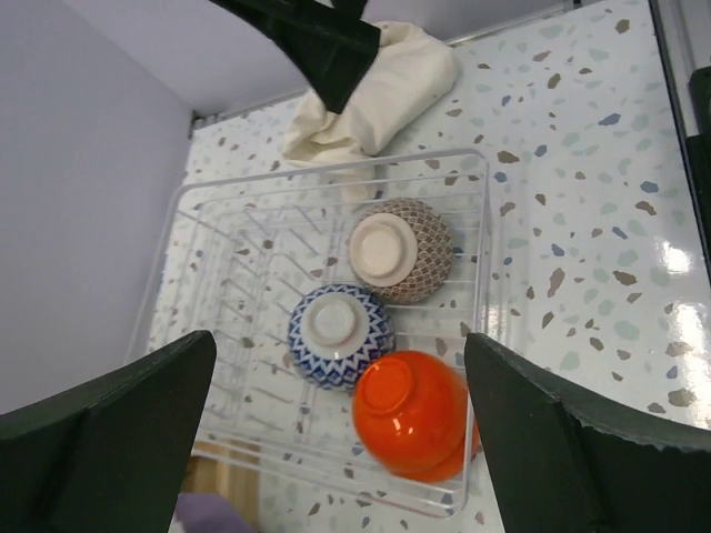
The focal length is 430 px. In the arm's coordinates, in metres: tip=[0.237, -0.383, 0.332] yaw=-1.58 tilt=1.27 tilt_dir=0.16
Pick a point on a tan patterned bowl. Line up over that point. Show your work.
Tan patterned bowl: pixel (401, 239)
Where the gripper would land: (508, 407)
Offset right in the image ≈ -0.065 m
Offset up in the image ≈ 0.151 m
Image right, in the arm's axes = (cos(yaw), sin(yaw)) = (cos(-1.58), sin(-1.58)) = (-0.009, -1.000)
Image up, in the arm's axes = (-sin(yaw), cos(yaw)) = (1.000, -0.009)
Move = offset right · image right + offset up · image up = -0.065 · (-0.009, -1.000) + 0.151 · (1.000, -0.009) = (0.152, 0.064) m
Target = tip + move = (0.237, -0.383) + (0.152, 0.064) = (0.389, -0.319) m
Length of the move = √(0.152² + 0.064²) = 0.165 m
Lined up already (within 0.02 m)? 0.165 ≥ 0.02, so no
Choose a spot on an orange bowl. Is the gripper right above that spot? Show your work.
Orange bowl: pixel (411, 400)
Where the gripper would land: (508, 407)
Offset right in the image ≈ -0.060 m
Offset up in the image ≈ 0.001 m
Image right, in the arm's axes = (cos(yaw), sin(yaw)) = (cos(-1.58), sin(-1.58)) = (-0.009, -1.000)
Image up, in the arm's axes = (-sin(yaw), cos(yaw)) = (1.000, -0.009)
Move = offset right · image right + offset up · image up = -0.060 · (-0.009, -1.000) + 0.001 · (1.000, -0.009) = (0.002, 0.060) m
Target = tip + move = (0.237, -0.383) + (0.002, 0.060) = (0.239, -0.323) m
Length of the move = √(0.002² + 0.060²) = 0.060 m
Lined up (within 0.02 m)? 0.060 ≥ 0.02, so no
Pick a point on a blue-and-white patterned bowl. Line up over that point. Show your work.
Blue-and-white patterned bowl: pixel (341, 330)
Where the gripper would land: (508, 407)
Offset right in the image ≈ -0.130 m
Offset up in the image ≈ 0.069 m
Image right, in the arm's axes = (cos(yaw), sin(yaw)) = (cos(-1.58), sin(-1.58)) = (-0.009, -1.000)
Image up, in the arm's axes = (-sin(yaw), cos(yaw)) = (1.000, -0.009)
Move = offset right · image right + offset up · image up = -0.130 · (-0.009, -1.000) + 0.069 · (1.000, -0.009) = (0.070, 0.129) m
Target = tip + move = (0.237, -0.383) + (0.070, 0.129) = (0.307, -0.254) m
Length of the move = √(0.070² + 0.129²) = 0.147 m
Lined up already (within 0.02 m)? 0.147 ≥ 0.02, so no
